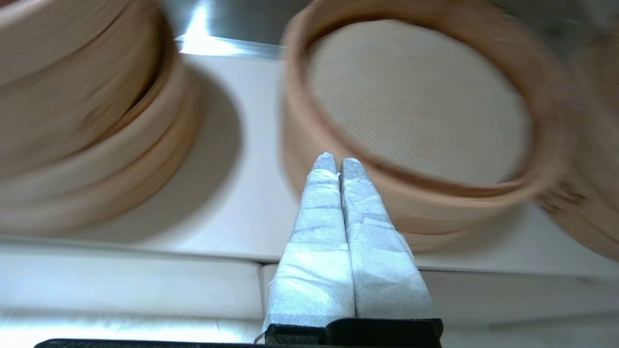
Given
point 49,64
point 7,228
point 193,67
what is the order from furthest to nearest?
point 193,67
point 7,228
point 49,64

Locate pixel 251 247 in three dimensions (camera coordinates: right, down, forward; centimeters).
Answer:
(-6.0, 7.0, 32.3)

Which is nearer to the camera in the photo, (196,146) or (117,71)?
(117,71)

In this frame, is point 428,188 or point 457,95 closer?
point 428,188

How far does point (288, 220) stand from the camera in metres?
0.340

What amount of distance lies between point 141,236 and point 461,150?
0.322 m

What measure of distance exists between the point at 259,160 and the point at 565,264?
0.375 meters

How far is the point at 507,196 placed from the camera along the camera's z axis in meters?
0.239

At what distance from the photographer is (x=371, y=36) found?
0.347m

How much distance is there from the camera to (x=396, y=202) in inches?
9.61

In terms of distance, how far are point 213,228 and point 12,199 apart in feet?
0.517

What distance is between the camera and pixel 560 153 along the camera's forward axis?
261 millimetres

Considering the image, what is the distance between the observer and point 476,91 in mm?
331

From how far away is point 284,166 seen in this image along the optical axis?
34.7 centimetres

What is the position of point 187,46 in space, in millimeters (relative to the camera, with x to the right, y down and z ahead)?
(-175, -190, 445)

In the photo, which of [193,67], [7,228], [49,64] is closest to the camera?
[49,64]

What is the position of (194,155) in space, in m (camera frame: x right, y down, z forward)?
(-0.131, -0.027, 0.355)

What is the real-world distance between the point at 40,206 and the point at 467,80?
420mm

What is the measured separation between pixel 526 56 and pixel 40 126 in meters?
0.431

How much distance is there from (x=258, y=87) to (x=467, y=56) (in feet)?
0.840

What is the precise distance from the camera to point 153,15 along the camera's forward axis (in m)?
0.269

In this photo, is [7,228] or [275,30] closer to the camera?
[7,228]

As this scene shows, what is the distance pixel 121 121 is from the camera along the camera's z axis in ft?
0.803
